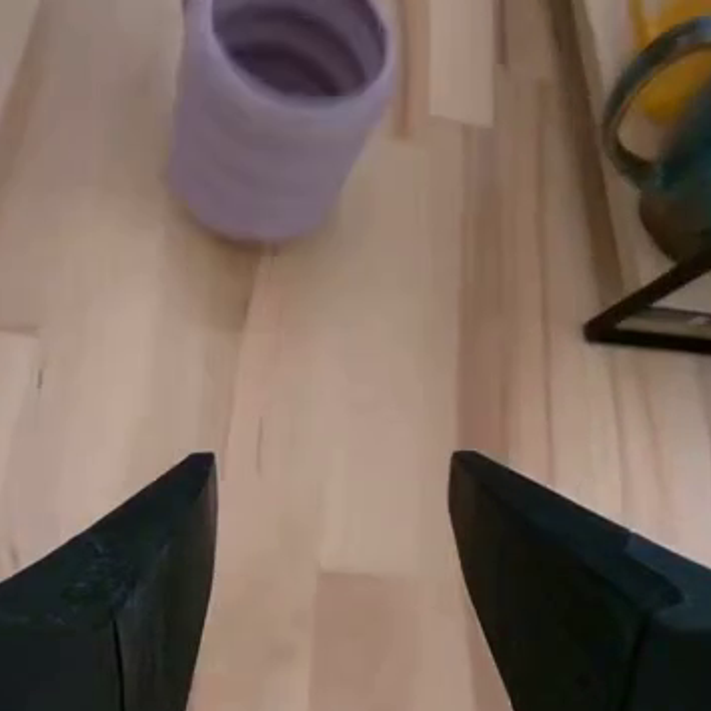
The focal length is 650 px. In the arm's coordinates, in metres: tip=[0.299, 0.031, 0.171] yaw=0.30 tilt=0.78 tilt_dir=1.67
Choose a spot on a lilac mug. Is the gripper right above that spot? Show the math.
Lilac mug: at (281, 111)
Where the gripper would land: (224, 576)
Error right in the image ≈ 0.005 m
Error up in the image ≈ 0.160 m
Image right, in the arm's axes = (cos(yaw), sin(yaw)) = (cos(0.30), sin(0.30)) = (0.955, 0.296)
Image up, in the arm's axes = (-sin(yaw), cos(yaw)) = (-0.296, 0.955)
Move = error right * image right + error up * image up = 0.005 * (0.955, 0.296) + 0.160 * (-0.296, 0.955) = (-0.043, 0.154) m
Target = tip + move = (0.299, 0.031) + (-0.043, 0.154) = (0.256, 0.185) m
Length of the move = sqrt((-0.043)^2 + 0.154^2) = 0.160 m
Lined up (within 0.02 m)? 0.160 >= 0.02, so no
